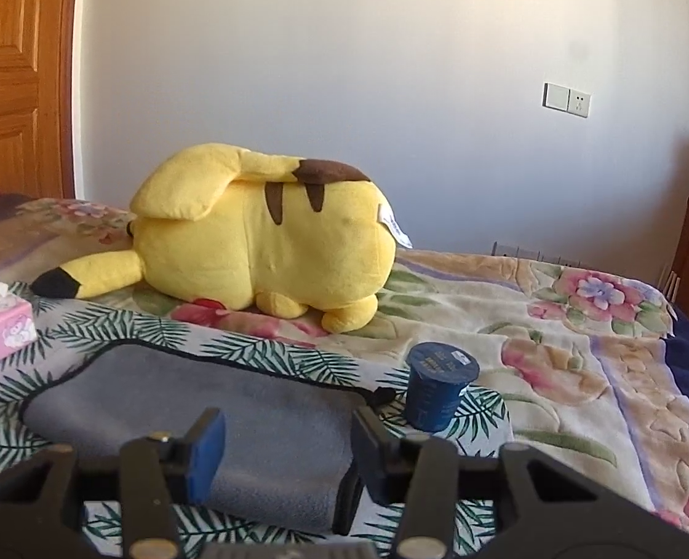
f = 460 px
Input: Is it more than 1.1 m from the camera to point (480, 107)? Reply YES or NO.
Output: YES
